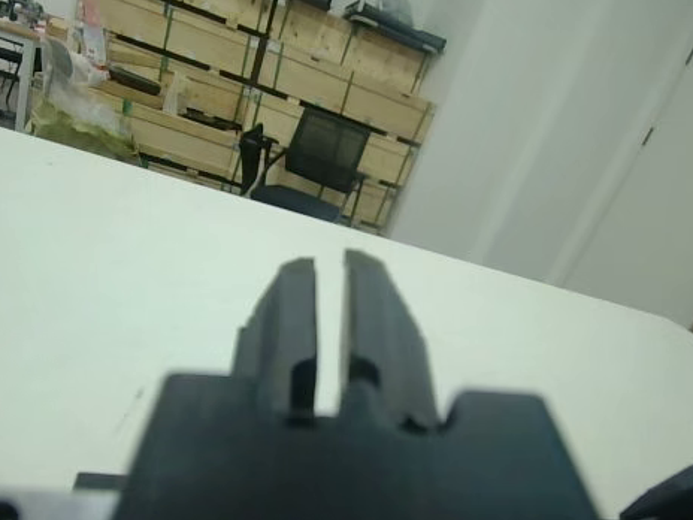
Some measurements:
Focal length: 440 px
| 3D distance between pixel 521,48 and the black office chair at pixel 321,159 | 1.24 m. |
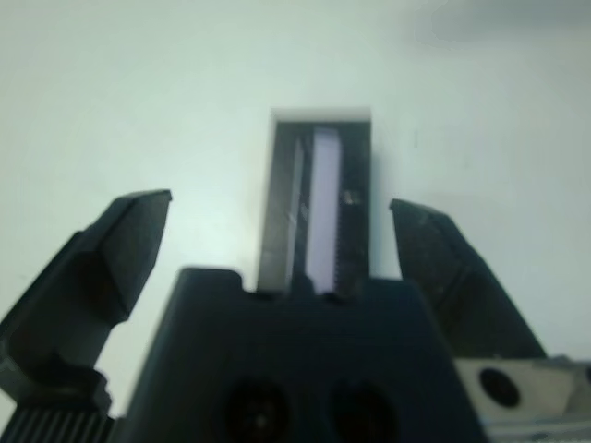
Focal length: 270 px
| 3D distance between the box at pixel 319,195 and pixel 488,222 | 0.10 m. |
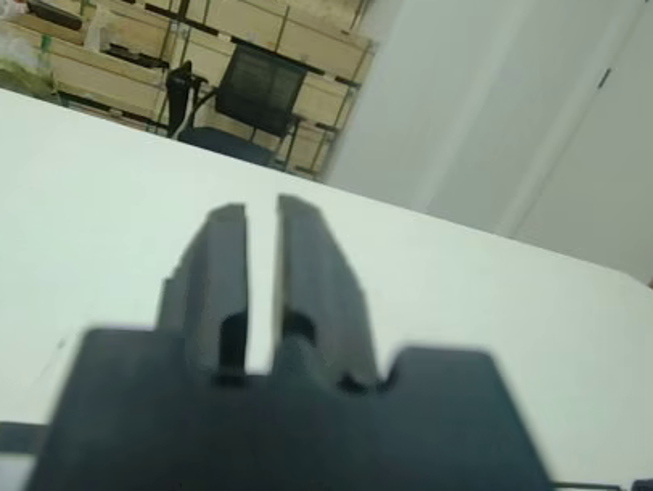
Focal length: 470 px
| 3D distance between pixel 613,33 and the chair at pixel 253,97 | 1.87 m. |
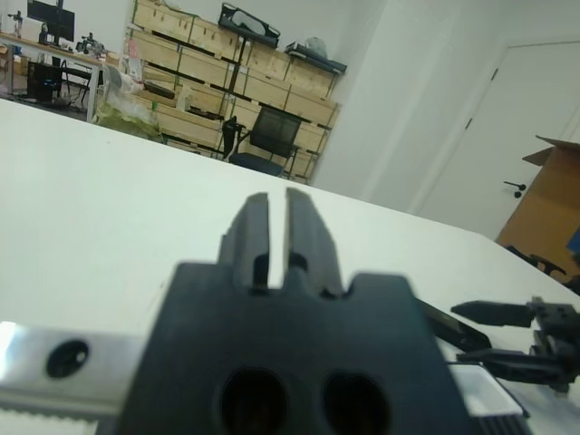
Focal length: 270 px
| 3D distance between pixel 469,321 and the chair at pixel 271,136 | 2.40 m. |
